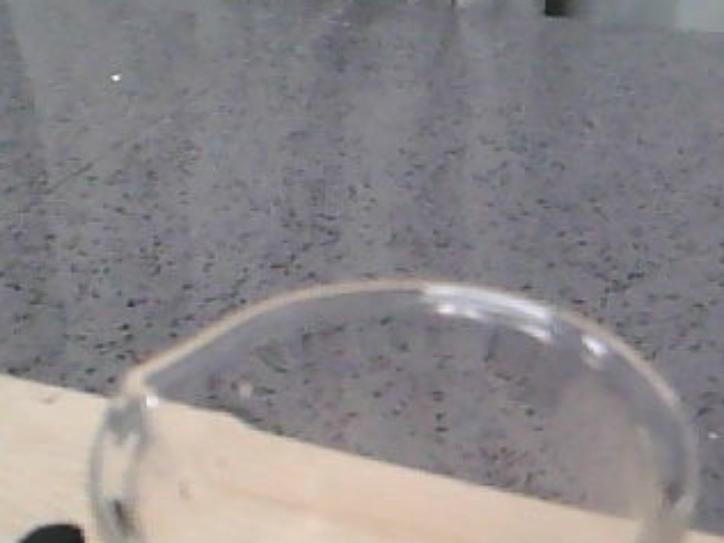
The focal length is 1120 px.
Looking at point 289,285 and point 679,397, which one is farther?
point 289,285

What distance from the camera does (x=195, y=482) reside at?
0.586 feet

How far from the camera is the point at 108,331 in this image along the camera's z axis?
10.09 inches

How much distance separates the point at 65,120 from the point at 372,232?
131 mm

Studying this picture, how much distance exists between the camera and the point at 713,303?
0.26m

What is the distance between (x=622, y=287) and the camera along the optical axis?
26.8 cm

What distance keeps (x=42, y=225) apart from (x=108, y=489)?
0.16 meters

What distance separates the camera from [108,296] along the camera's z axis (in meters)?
0.27

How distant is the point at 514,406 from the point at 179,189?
139mm

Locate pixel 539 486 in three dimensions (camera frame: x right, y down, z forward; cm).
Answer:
(3.2, 3.9, 20.3)

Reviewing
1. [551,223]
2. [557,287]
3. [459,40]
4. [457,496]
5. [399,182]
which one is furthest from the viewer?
[459,40]

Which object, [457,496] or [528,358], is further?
[528,358]

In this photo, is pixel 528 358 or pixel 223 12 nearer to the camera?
pixel 528 358

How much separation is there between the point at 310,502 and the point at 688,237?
0.16 m

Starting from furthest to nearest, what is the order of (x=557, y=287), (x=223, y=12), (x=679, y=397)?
(x=223, y=12), (x=557, y=287), (x=679, y=397)

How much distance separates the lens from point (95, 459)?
17.3 cm

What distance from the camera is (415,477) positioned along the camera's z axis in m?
0.18

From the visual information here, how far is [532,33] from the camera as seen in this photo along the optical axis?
451mm

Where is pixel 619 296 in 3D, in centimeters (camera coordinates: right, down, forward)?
(6.2, 0.6, 26.5)

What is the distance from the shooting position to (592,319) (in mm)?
256

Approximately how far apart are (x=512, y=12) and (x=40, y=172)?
225mm

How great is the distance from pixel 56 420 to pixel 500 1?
0.33 m

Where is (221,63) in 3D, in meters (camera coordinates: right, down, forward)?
(-0.052, -0.078, 0.424)
